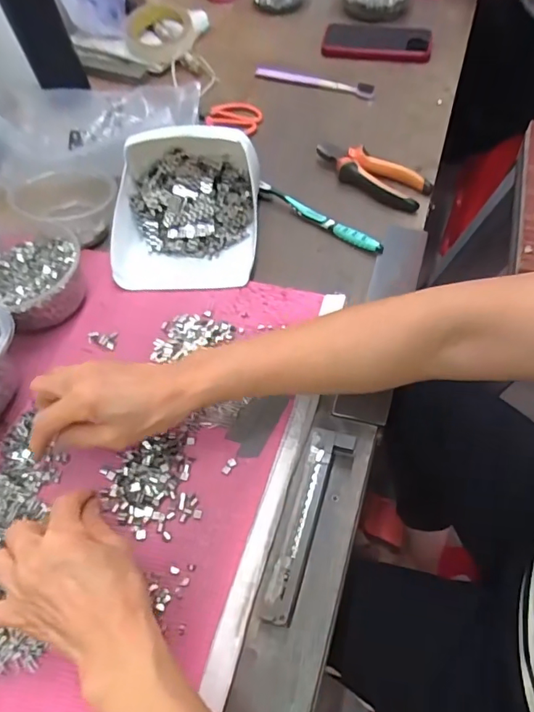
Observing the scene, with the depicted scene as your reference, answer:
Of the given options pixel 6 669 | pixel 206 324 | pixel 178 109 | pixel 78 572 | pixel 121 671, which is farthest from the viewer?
pixel 178 109

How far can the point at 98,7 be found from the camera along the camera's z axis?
30.15 inches

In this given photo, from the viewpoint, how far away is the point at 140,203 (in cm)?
57.1

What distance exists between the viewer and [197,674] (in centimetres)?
33.8

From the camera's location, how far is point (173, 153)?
580 mm

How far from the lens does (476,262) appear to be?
0.97m

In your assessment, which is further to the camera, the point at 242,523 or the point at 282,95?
the point at 282,95

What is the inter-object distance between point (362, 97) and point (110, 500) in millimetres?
629

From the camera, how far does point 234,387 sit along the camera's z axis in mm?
387

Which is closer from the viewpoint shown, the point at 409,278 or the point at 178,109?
the point at 409,278

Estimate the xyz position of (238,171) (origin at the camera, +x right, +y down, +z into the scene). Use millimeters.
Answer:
(-30, -212, 585)

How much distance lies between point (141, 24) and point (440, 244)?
0.98 metres

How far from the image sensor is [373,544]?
1.02 metres

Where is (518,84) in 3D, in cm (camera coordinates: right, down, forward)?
(53.9, -57.7, 101.5)

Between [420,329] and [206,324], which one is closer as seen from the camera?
[420,329]

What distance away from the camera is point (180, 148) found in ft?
1.92

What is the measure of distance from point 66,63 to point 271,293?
47.3cm

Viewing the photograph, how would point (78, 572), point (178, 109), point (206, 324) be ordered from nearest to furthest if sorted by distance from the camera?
point (78, 572) < point (206, 324) < point (178, 109)

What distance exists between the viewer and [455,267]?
0.98 m

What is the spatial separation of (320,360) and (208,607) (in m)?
0.20

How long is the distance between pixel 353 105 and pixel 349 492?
1.832ft

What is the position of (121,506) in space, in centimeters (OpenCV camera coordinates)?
(-11.7, 12.4, 41.5)

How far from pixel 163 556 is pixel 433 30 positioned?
87.3 centimetres
